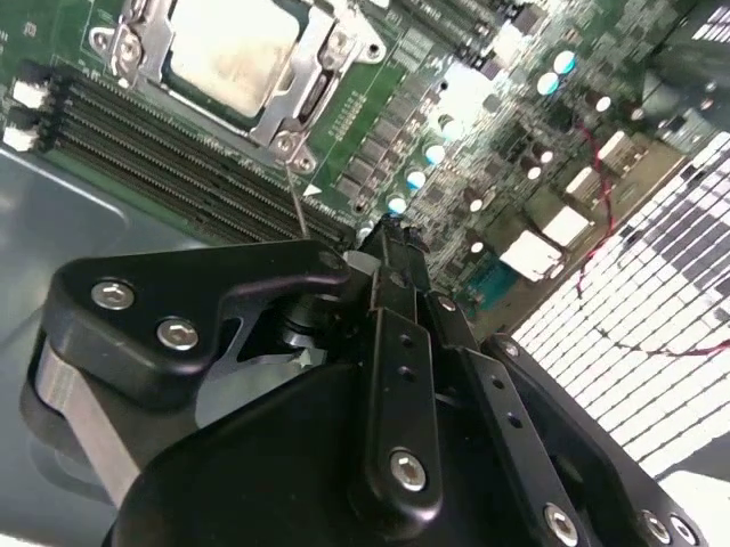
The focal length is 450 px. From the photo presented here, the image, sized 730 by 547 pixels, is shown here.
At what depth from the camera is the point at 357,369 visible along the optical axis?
0.283 feet

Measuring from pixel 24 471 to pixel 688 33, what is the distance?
15.23 inches

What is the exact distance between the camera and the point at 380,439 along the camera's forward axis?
6.5cm

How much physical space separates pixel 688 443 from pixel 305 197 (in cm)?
16.8

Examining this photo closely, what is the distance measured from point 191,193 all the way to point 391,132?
97 millimetres

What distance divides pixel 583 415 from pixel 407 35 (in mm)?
150

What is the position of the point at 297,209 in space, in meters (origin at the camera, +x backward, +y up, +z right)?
(-0.212, 0.029, -0.031)

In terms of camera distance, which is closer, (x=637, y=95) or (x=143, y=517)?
(x=143, y=517)

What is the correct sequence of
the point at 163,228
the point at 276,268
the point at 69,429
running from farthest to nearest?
the point at 163,228 > the point at 276,268 > the point at 69,429

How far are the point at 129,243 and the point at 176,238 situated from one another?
2.3 centimetres

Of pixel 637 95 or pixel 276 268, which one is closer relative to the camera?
pixel 276 268

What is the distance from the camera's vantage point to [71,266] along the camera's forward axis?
71 millimetres

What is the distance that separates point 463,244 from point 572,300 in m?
0.058

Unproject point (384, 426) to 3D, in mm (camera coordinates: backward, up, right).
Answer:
(-67, -23, 3)

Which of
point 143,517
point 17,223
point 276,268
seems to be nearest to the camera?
point 143,517

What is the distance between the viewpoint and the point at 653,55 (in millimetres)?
180

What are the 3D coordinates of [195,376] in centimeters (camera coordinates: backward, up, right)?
(-6.8, -1.6, -2.5)

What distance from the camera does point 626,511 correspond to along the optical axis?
0.257ft

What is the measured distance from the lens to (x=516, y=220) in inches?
8.00

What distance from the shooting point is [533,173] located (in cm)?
19.3

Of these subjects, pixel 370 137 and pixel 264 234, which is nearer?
pixel 370 137

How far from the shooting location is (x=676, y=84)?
176 millimetres

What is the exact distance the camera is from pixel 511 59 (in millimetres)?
181
